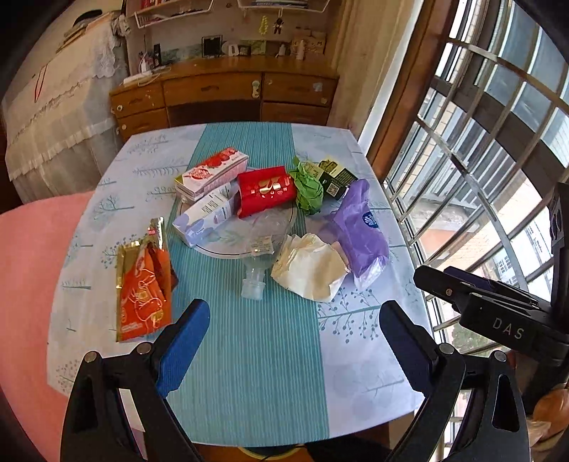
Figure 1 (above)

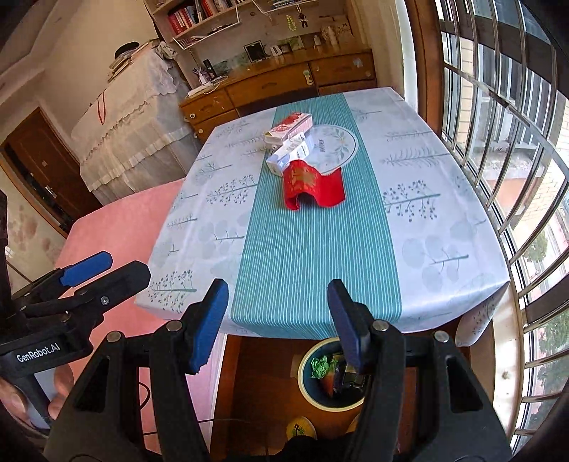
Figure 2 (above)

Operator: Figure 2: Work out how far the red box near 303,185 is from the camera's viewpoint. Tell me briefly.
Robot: 35.2 cm.
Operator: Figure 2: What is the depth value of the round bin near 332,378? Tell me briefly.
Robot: 61.0 cm, roughly.
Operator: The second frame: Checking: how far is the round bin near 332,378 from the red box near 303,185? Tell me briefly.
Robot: Looks like 67.1 cm.
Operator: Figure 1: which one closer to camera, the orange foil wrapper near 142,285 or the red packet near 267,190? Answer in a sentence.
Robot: That's the orange foil wrapper.
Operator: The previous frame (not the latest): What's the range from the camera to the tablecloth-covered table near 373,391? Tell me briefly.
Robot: Roughly 22.9 cm from the viewpoint.
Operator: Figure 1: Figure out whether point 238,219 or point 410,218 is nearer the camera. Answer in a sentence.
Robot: It's point 238,219.
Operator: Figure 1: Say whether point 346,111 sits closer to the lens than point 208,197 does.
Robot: no
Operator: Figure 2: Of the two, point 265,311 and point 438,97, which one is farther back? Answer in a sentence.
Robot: I'd go with point 438,97.
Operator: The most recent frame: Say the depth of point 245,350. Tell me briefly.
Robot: Close to 87.5 cm.
